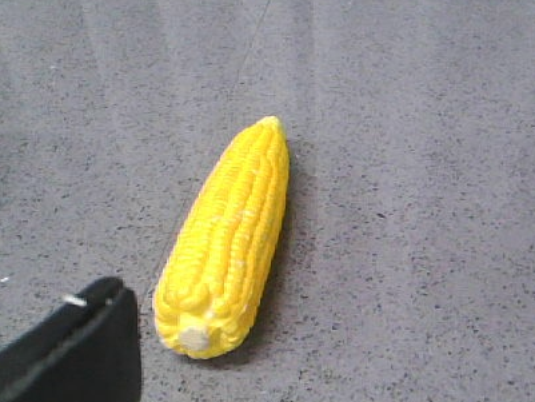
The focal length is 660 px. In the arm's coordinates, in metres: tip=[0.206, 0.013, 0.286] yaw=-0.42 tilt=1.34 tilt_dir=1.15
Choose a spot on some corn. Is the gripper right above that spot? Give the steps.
Corn: at (208, 294)
Spot straight below the gripper: below the image
Error right in the image ≈ -0.064 m
Error up in the image ≈ 0.125 m
Image right, in the arm's axes = (cos(yaw), sin(yaw)) = (cos(-0.42), sin(-0.42)) = (0.913, -0.408)
Image up, in the arm's axes = (-sin(yaw), cos(yaw)) = (0.408, 0.913)
Move = error right * image right + error up * image up = -0.064 * (0.913, -0.408) + 0.125 * (0.408, 0.913) = (-0.007, 0.140) m
New position = tip + move = (0.206, 0.013) + (-0.007, 0.140) = (0.199, 0.153) m
Distance to move = sqrt((-0.007)^2 + 0.140^2) = 0.140 m
Lined up (within 0.02 m)? 0.140 >= 0.02, so no
